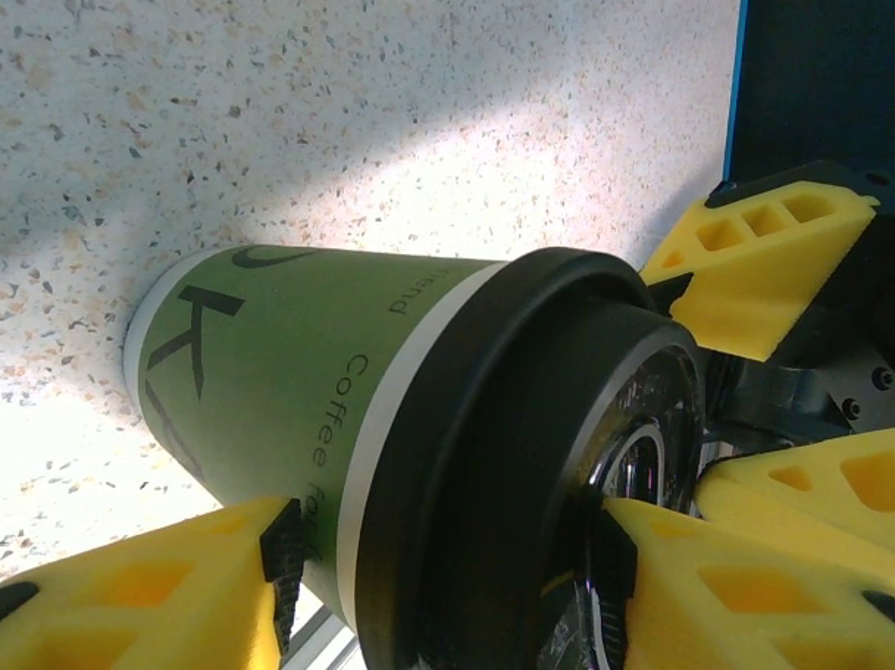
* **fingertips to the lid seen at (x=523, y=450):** 0.011 meters to the right, then 0.022 meters up, then 0.007 meters back
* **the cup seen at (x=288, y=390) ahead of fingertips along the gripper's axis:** 0.015 meters
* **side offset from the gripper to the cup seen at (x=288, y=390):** 0.027 meters to the left
